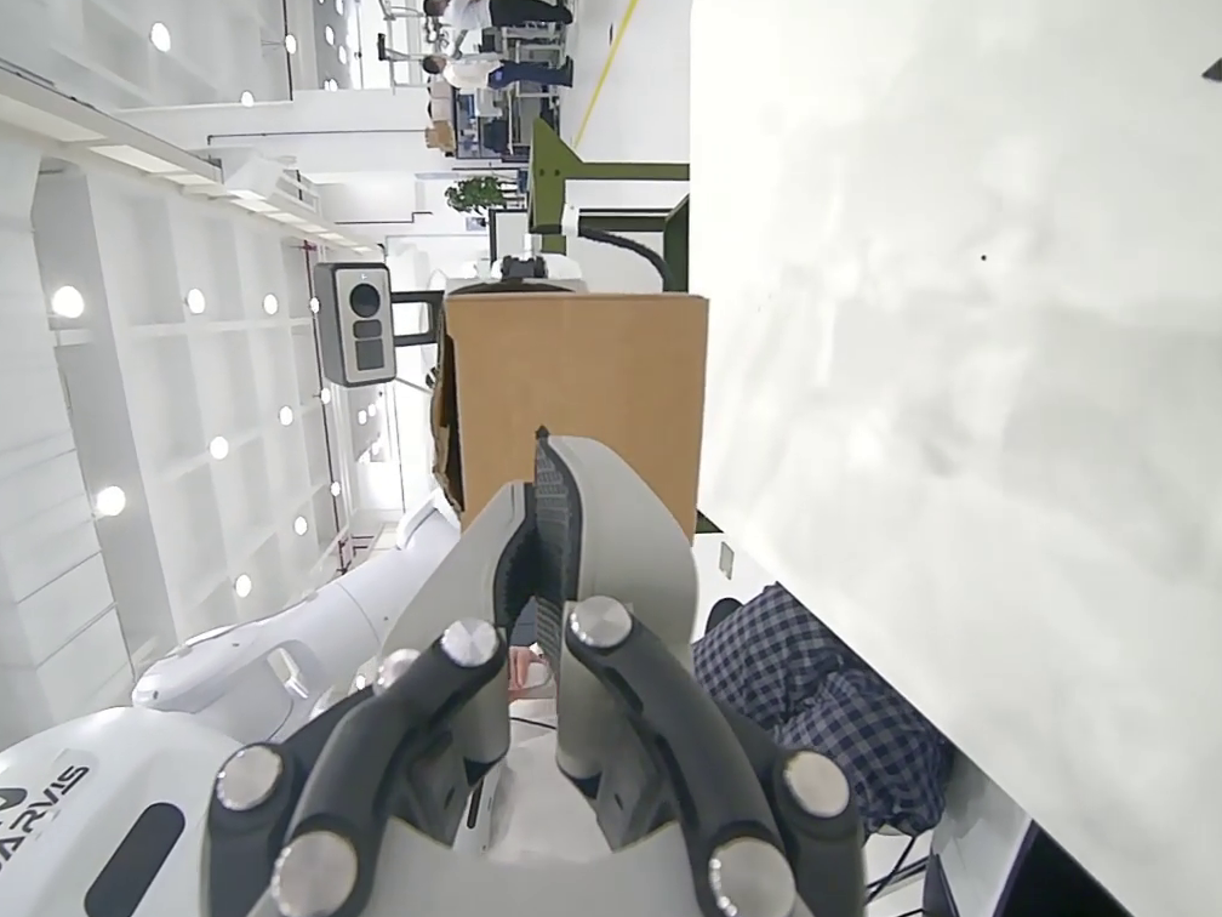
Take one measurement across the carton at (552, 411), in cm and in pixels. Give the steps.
Actual size ≈ 7.6 cm
Edge pixels: (459, 408), (702, 416)
Size in pixels = √((702 - 459)² + (416 - 408)²) = 243 px
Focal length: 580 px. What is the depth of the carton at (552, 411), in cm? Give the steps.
Distance = focal length · actual size / size in pixels = 580 · 7.6 / 243 = 18.1 cm
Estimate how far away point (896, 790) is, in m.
0.601
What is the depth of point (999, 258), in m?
0.267
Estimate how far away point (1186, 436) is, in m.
0.190
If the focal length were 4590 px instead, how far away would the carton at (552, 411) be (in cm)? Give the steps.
Distance = focal length · actual size / size in pixels = 4590 · 7.6 / 243 = 143.6 cm
